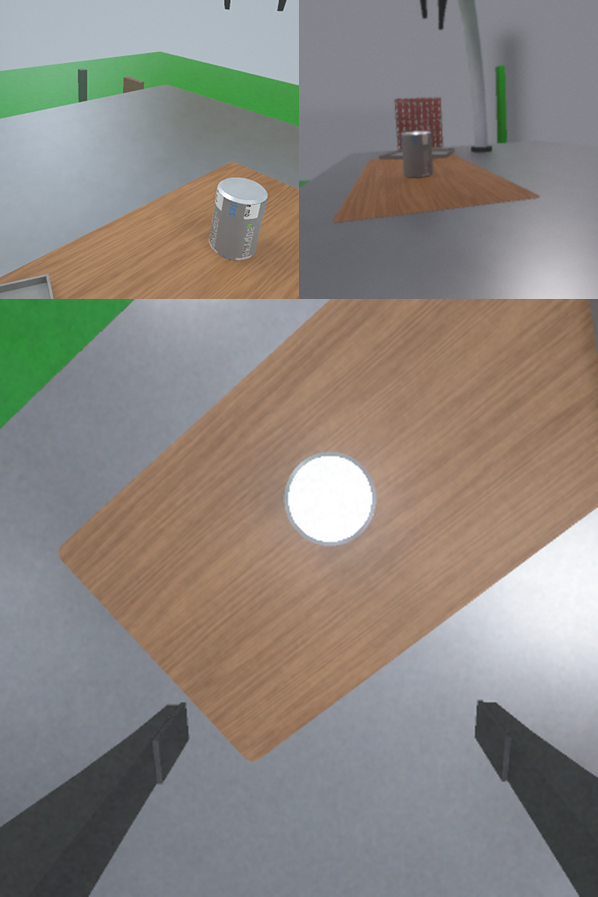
- Need depth of the can at (331,499) from the camera. Report lengths in mm. Tell me briefly.
- Approximately 332 millimeters.
- Which is closer to the camera if you compare pixel (385,356) and pixel (446,884)? Answer in a sentence.
- The closer one is pixel (385,356).
- Find the distance between pixel (167,864) and the camera. Report lengths in mm. Tell me briefly.
- Close to 548 millimeters.
- Distance from pixel (251,802) to the can at (331,499)? Report lengths in mm. Tell me briefly.
- Roughly 388 millimeters.
- What depth would a depth sensor at the camera report for pixel (251,802)? Report lengths in mm. Tell me briefly.
- Close to 520 millimeters.
- Say how far pixel (446,884) is from pixel (450,610). Report lengths in mm. Tell me briefly.
- Straight line: 360 millimeters.
- Is pixel (356,612) at less than 200 millimeters from the camera?
- no
- Tell me how far into the scene pixel (450,610) sits, measured from the camera. Report lengths in mm. Answer in a sentence.
- The camera is 449 millimeters from pixel (450,610).
